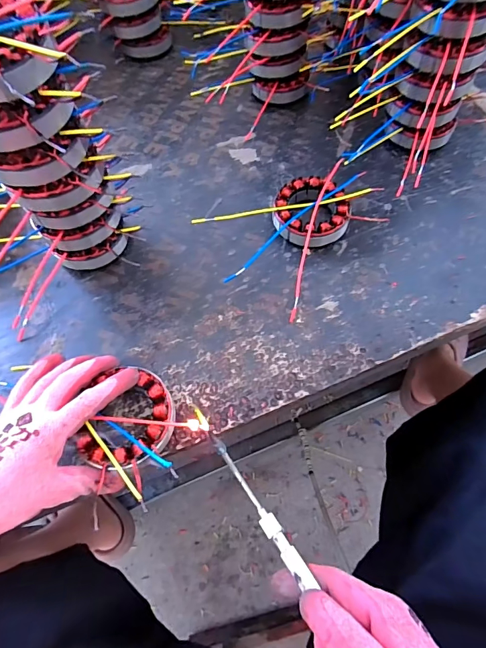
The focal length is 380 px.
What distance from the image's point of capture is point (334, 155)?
50.2 cm

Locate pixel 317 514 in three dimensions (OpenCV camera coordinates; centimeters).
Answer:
(15.7, 40.0, 81.3)

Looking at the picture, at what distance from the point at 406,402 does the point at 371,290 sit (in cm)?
40.5

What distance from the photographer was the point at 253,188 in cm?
48.4

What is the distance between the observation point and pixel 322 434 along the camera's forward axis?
87.4 cm

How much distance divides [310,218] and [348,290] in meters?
0.09

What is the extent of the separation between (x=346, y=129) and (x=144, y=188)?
288mm

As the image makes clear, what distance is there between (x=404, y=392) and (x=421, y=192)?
1.346ft

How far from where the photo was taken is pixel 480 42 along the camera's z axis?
0.39 m

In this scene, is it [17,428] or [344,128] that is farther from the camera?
[344,128]

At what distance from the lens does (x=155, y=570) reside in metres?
0.79

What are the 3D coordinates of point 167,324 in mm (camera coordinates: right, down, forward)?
(-80, 0, 403)

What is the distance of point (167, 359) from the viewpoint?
1.265 feet

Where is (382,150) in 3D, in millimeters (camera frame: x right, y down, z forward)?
(187, -232, 504)

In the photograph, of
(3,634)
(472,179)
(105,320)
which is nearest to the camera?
(3,634)

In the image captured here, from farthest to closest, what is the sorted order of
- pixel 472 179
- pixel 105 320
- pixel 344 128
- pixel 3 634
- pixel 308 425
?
1. pixel 308 425
2. pixel 344 128
3. pixel 472 179
4. pixel 105 320
5. pixel 3 634

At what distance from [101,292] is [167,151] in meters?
0.23

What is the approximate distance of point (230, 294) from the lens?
416mm

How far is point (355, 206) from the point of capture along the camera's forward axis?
1.523ft

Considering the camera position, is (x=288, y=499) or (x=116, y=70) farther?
(x=288, y=499)

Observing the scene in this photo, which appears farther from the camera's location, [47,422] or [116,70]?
[116,70]

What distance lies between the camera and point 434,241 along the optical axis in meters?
0.44

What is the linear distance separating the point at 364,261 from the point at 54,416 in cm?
34.3
